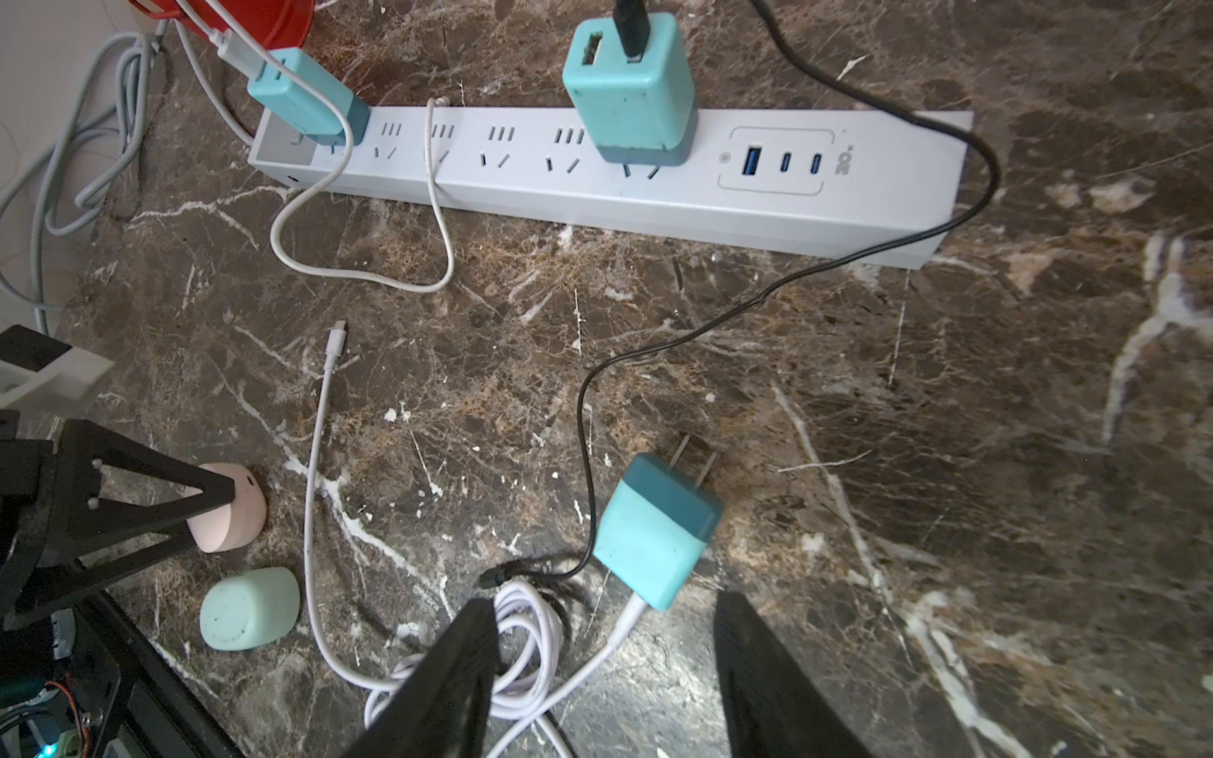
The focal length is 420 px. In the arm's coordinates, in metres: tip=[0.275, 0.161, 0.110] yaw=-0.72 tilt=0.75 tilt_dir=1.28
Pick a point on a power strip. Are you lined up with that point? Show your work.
Power strip: at (657, 196)
Spot straight below the gripper: (676, 559)
Error right in the picture ≈ -0.003 m
Error up in the picture ≈ 0.138 m
Picture right, in the arm's axes = (cos(yaw), sin(yaw)) = (cos(-0.72), sin(-0.72)) = (0.752, -0.659)
Picture up, in the arm's axes = (-sin(yaw), cos(yaw)) = (0.659, 0.752)
Move = error right × picture right + error up × picture up = -0.003 × (0.752, -0.659) + 0.138 × (0.659, 0.752) = (0.089, 0.106) m
New position = tip + move = (0.275, 0.161) + (0.089, 0.106) = (0.364, 0.267) m
Distance to move = √(0.089² + 0.106²) = 0.138 m
Lined up (within 0.02 m)? 0.138 ≥ 0.02, so no
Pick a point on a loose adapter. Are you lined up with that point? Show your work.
Loose adapter: at (663, 526)
Spot straight below the gripper: (676, 559)
Error right in the picture ≈ -0.005 m
Error up in the picture ≈ 0.010 m
Picture right, in the arm's axes = (cos(yaw), sin(yaw)) = (cos(-0.72), sin(-0.72)) = (0.752, -0.659)
Picture up, in the arm's axes = (-sin(yaw), cos(yaw)) = (0.659, 0.752)
Move = error right × picture right + error up × picture up = -0.005 × (0.752, -0.659) + 0.010 × (0.659, 0.752) = (0.003, 0.011) m
New position = tip + move = (0.275, 0.161) + (0.003, 0.011) = (0.278, 0.172) m
Distance to move = √(0.003² + 0.011²) = 0.011 m
Lined up (within 0.02 m)? 0.011 < 0.02, so yes
